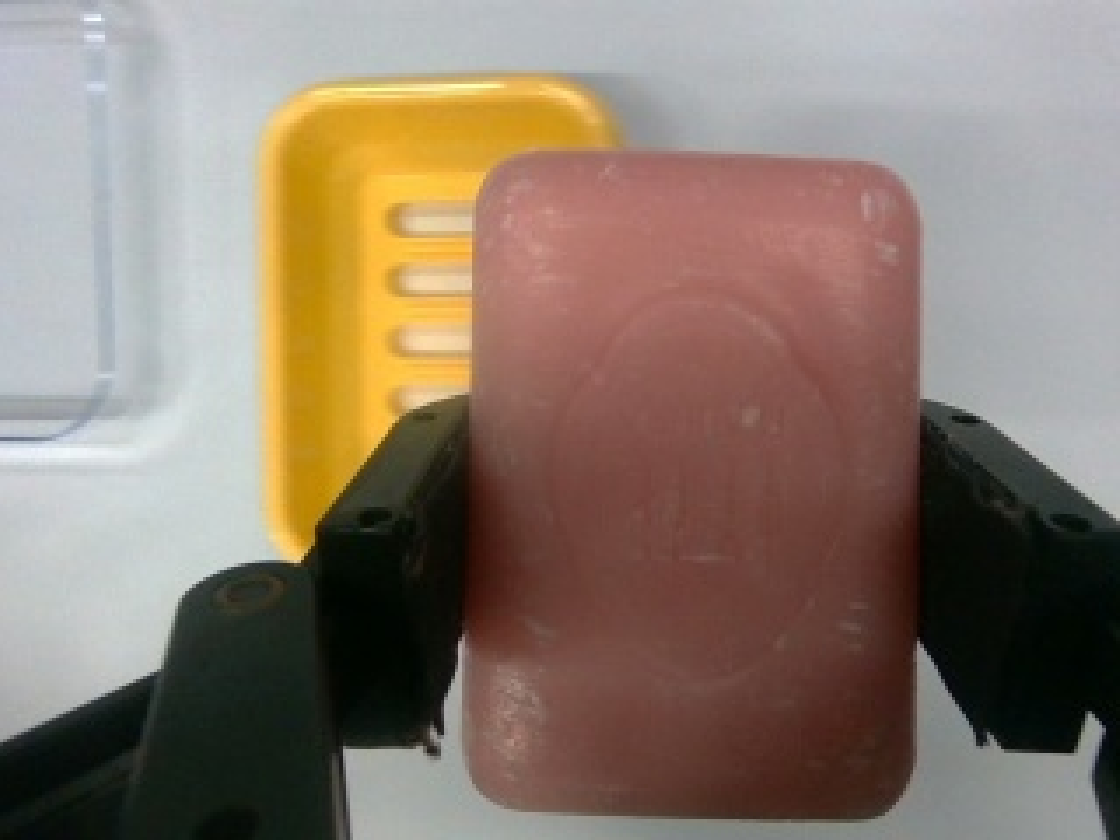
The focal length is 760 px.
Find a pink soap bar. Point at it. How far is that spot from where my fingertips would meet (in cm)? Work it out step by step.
Where the fingertips would meet: pixel (667, 463), depth ≈ 11.2 cm
Pink soap bar: pixel (694, 603), depth ≈ 8.4 cm
Forward = object depth - fingertip depth = 8.4 - 11.2 = -2.8 cm
Right of the fingertips ≈ 0.1 cm
Down from the fingertips ≈ 1.4 cm
Straight-line distance = sqrt(forward^2 + right^2 + down^2) = sqrt((-2.8)^2 + 0.1^2 + 1.4^2) = 3.1 cm
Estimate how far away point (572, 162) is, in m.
0.086
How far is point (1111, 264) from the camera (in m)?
0.214
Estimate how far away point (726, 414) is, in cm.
8.3
